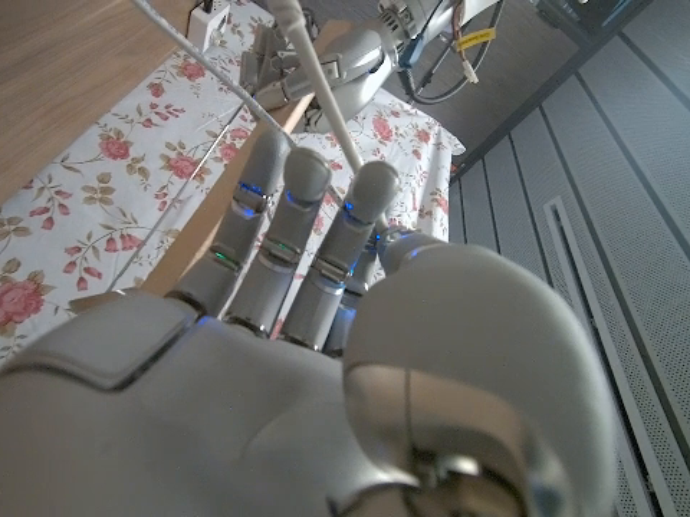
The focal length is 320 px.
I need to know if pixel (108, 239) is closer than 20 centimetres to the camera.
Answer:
no
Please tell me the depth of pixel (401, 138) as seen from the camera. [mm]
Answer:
1065 millimetres, roughly.
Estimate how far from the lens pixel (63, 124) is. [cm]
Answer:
It's about 45.7 centimetres away.
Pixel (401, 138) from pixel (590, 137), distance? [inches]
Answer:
About 44.4 inches.
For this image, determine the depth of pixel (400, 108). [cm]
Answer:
It's roughly 116.0 centimetres from the lens.
